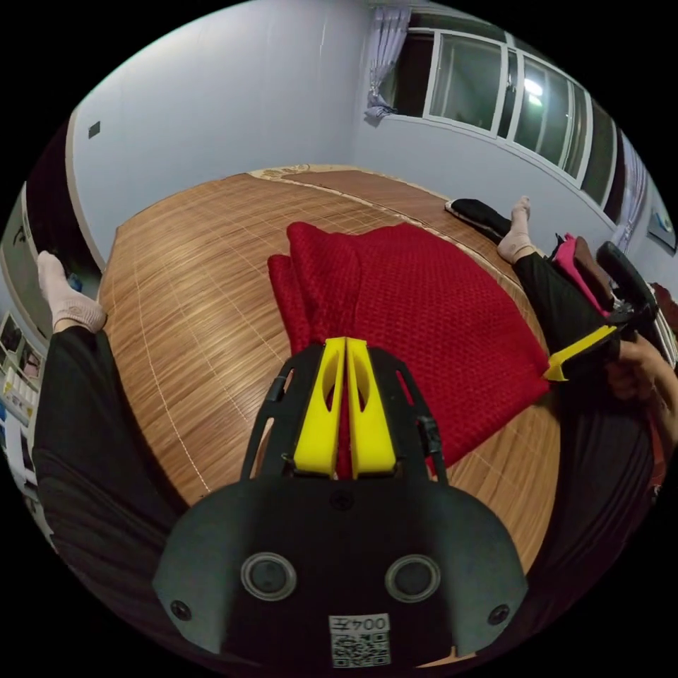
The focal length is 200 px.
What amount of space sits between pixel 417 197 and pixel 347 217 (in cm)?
62.5

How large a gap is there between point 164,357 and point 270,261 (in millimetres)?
210

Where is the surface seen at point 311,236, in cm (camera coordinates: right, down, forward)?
(-4.0, -14.3, 23.7)

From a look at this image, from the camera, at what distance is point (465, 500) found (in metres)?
0.043

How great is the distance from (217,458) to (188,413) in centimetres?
6.1

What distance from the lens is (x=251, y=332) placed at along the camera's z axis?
24.0cm

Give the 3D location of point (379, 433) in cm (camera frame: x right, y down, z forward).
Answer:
(1.5, 3.3, 7.1)

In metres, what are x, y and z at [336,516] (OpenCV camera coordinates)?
(-0.001, 0.046, 0.042)

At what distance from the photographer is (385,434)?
70 millimetres

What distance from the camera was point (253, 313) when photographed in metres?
0.257

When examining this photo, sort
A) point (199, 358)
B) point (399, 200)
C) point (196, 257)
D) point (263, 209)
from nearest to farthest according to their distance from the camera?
point (199, 358), point (196, 257), point (263, 209), point (399, 200)

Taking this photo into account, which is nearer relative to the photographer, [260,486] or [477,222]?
[260,486]

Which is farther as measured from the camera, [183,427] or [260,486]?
[183,427]

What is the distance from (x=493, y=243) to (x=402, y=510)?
0.920 metres

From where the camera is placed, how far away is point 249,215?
1.522 ft

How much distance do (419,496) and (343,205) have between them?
0.701 m

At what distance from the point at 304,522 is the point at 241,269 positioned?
1.205ft

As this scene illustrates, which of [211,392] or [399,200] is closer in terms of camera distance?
[211,392]

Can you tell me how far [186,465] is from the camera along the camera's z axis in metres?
0.140

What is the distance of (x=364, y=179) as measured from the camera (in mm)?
929

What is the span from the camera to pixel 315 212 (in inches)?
19.17

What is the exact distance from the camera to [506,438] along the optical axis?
0.185 m

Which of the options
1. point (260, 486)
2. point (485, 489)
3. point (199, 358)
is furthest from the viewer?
point (199, 358)
